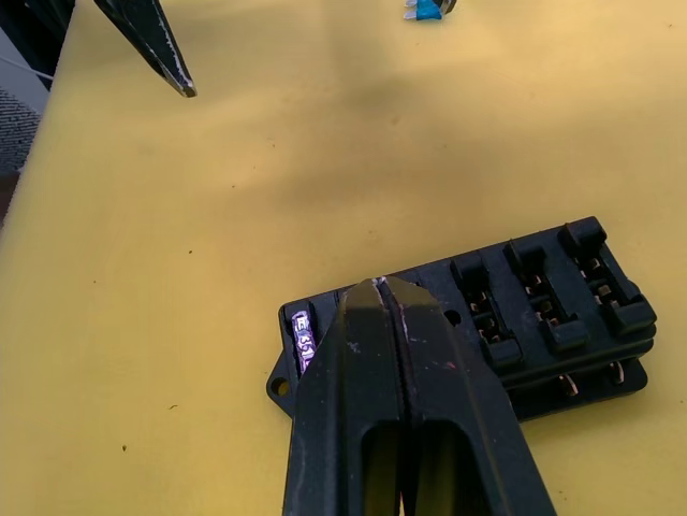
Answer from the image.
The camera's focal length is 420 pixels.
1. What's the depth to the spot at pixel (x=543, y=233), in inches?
Around 4.6 inches
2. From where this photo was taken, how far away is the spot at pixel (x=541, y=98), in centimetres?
Around 16.8 centimetres
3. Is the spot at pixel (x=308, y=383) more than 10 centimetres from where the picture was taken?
No
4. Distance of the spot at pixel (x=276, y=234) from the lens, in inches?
Around 6.3 inches
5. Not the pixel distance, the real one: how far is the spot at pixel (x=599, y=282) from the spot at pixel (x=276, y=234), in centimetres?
Around 10.7 centimetres
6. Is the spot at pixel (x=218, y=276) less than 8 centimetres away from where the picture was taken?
No
